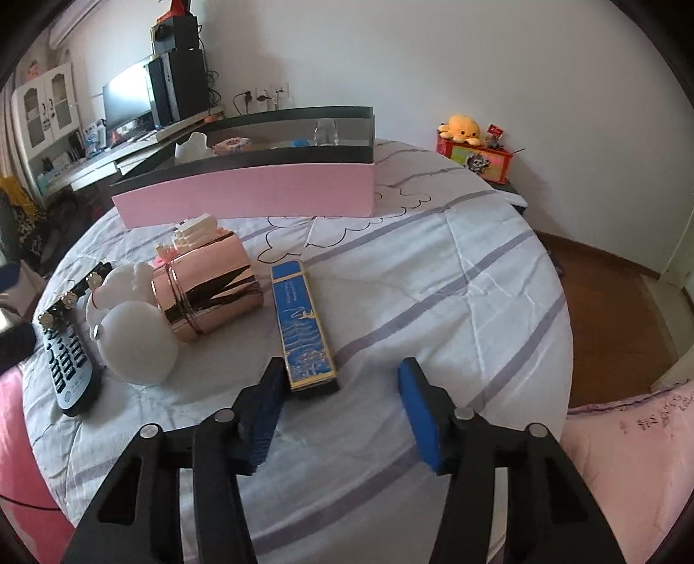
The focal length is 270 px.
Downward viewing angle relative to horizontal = 45 degrees
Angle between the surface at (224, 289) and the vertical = 30 degrees
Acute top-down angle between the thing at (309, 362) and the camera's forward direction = 17 degrees
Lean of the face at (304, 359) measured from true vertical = 88 degrees
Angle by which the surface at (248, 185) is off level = 88 degrees
